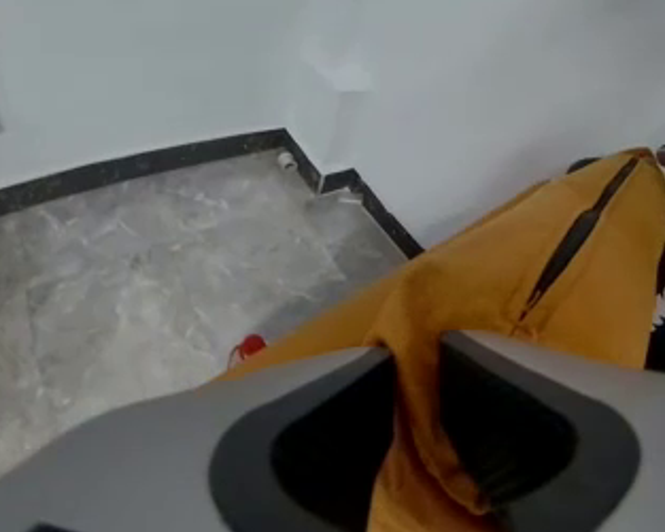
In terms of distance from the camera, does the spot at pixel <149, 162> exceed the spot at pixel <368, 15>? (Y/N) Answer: Y
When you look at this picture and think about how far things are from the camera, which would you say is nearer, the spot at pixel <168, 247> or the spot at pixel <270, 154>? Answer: the spot at pixel <168, 247>
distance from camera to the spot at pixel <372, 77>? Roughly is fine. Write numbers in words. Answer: seventy-four centimetres
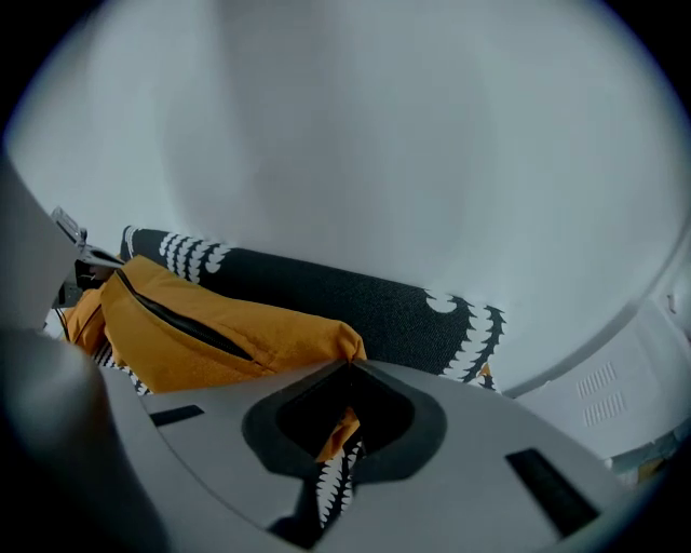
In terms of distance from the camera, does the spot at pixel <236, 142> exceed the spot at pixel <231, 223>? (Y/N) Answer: N
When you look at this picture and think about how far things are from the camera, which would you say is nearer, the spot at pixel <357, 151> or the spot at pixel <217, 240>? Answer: the spot at pixel <357, 151>
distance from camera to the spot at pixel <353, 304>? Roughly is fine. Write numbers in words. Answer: twenty-one centimetres
